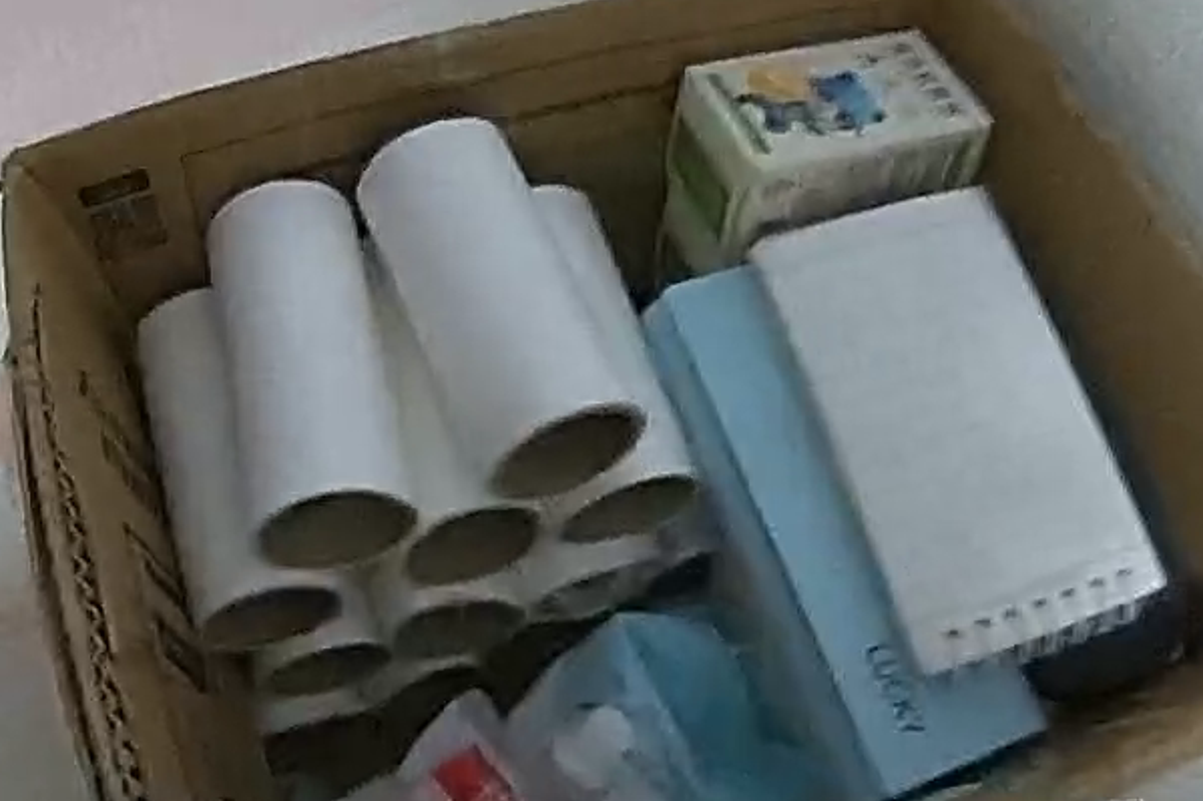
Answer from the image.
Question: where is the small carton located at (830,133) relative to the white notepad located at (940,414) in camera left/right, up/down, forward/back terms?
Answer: 27mm left / 84mm up / 16mm forward.

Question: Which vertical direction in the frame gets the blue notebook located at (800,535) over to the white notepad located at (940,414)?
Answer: Up.

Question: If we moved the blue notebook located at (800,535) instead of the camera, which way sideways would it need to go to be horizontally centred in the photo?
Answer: Left.

